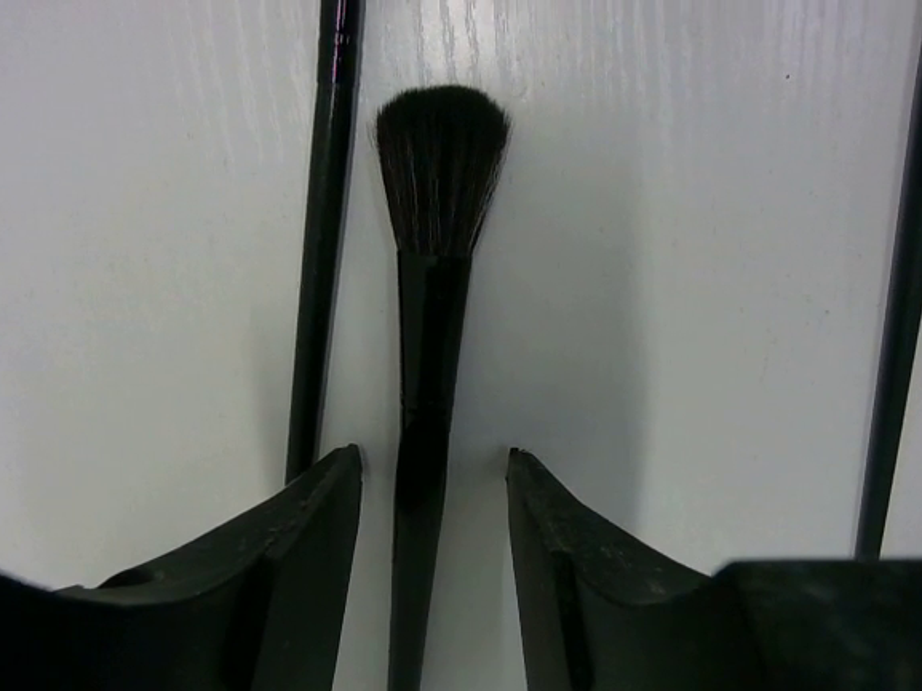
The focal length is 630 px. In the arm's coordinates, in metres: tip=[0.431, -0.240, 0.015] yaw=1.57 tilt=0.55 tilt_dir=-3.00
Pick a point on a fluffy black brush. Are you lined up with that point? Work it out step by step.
Fluffy black brush: pixel (443, 136)
Spot straight below the gripper: (433, 462)
Offset right in the picture ≈ 0.005 m
Offset up in the picture ≈ 0.072 m
Picture right, in the arm's axes = (cos(yaw), sin(yaw)) = (cos(1.57), sin(1.57)) = (0.001, 1.000)
Picture up, in the arm's axes = (-sin(yaw), cos(yaw)) = (-1.000, 0.001)
Move = offset right · picture right + offset up · picture up = 0.005 · (0.001, 1.000) + 0.072 · (-1.000, 0.001) = (-0.072, 0.005) m
New position = tip + move = (0.431, -0.240) + (-0.072, 0.005) = (0.359, -0.235) m
Length of the move = √((-0.072)² + 0.005²) = 0.072 m
Lined up (within 0.02 m)? 0.072 ≥ 0.02, so no
